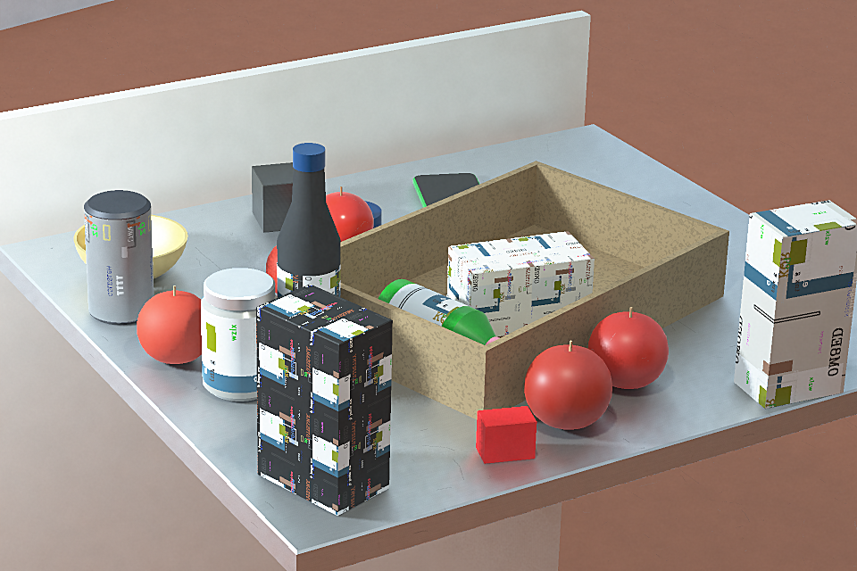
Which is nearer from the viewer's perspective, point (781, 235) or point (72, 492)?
point (781, 235)

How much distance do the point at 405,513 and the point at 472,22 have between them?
3.64 metres

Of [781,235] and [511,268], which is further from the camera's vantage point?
[511,268]

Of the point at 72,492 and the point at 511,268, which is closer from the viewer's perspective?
the point at 511,268

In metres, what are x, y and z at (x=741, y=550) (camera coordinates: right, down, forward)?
(0.468, 0.396, 3.361)

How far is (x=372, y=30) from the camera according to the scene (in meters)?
5.41

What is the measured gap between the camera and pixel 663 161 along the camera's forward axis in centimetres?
472.0

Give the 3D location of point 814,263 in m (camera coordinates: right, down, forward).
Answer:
(0.357, -0.020, 2.077)

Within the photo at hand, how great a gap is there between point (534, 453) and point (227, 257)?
1.698 feet

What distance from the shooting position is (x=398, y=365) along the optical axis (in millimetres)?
2146

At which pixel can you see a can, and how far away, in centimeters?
(118, 255), 221.3 centimeters

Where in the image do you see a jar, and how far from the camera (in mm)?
[232, 331], 2076 mm

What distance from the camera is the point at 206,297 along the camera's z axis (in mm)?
2083

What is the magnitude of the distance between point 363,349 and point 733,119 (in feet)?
10.40

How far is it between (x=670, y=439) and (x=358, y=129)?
0.72 m

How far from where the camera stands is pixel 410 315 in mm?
2119

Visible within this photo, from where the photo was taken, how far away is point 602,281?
7.751ft

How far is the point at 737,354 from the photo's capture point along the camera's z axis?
84.91 inches

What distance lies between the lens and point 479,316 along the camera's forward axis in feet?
7.06
